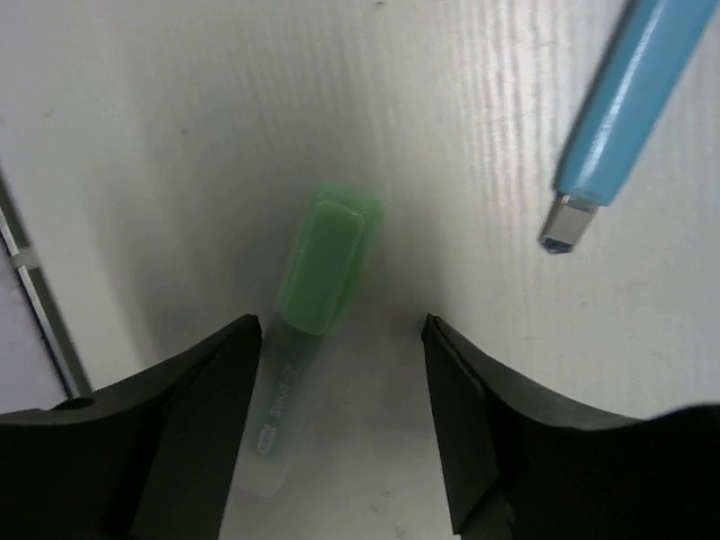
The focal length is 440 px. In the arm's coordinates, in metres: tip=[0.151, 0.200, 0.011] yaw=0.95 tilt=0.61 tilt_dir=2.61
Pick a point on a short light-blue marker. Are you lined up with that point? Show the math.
Short light-blue marker: pixel (624, 102)
Where the gripper would land if it went straight down: (341, 325)
Error right in the picture: about 0.078 m
Error up in the picture: about 0.070 m
Picture right, in the arm's axes = (cos(yaw), sin(yaw)) = (cos(0.95), sin(0.95)) = (0.582, 0.813)
Picture up, in the arm's axes = (-sin(yaw), cos(yaw)) = (-0.813, 0.582)
Move = error right * picture right + error up * picture up = 0.078 * (0.582, 0.813) + 0.070 * (-0.813, 0.582) = (-0.012, 0.104) m
New position = tip + move = (0.151, 0.200) + (-0.012, 0.104) = (0.139, 0.304) m
Distance to move = sqrt((-0.012)^2 + 0.104^2) = 0.105 m
Lined up (within 0.02 m)? 0.105 >= 0.02, so no
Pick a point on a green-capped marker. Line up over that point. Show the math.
Green-capped marker: pixel (316, 281)
Where the gripper would land if it went straight down: (341, 325)
Error right in the picture: about -0.007 m
Error up in the picture: about 0.017 m
Picture right, in the arm's axes = (cos(yaw), sin(yaw)) = (cos(0.95), sin(0.95)) = (0.582, 0.813)
Picture up, in the arm's axes = (-sin(yaw), cos(yaw)) = (-0.813, 0.582)
Move = error right * picture right + error up * picture up = -0.007 * (0.582, 0.813) + 0.017 * (-0.813, 0.582) = (-0.018, 0.004) m
New position = tip + move = (0.151, 0.200) + (-0.018, 0.004) = (0.133, 0.204) m
Distance to move = sqrt((-0.018)^2 + 0.004^2) = 0.018 m
Lined up to begin with (within 0.02 m)? 0.018 < 0.02, so yes
